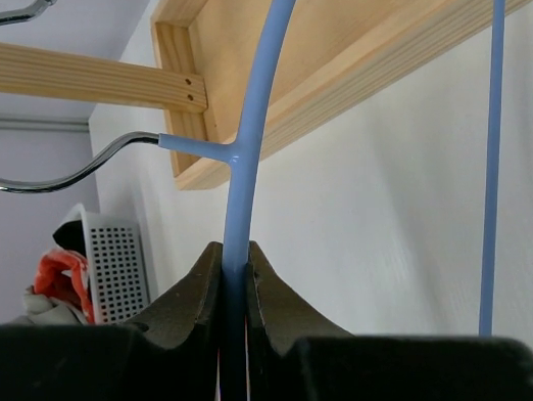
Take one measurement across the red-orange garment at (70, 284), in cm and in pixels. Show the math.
Actual size ≈ 7.3 cm
Endpoints: (62, 300), (84, 258)
Apparent size = sqrt((84 - 62)^2 + (300 - 258)^2) = 47 px
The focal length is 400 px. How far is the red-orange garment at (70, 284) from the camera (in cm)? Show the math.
Depth = focal length * actual size / apparent size = 400 * 7.3 / 47 = 62.1 cm
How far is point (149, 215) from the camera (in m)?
0.691
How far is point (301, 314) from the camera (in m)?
0.086
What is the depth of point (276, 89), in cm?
39.5
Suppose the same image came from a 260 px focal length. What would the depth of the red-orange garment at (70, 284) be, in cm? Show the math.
Depth = focal length * actual size / apparent size = 260 * 7.3 / 47 = 40.4 cm
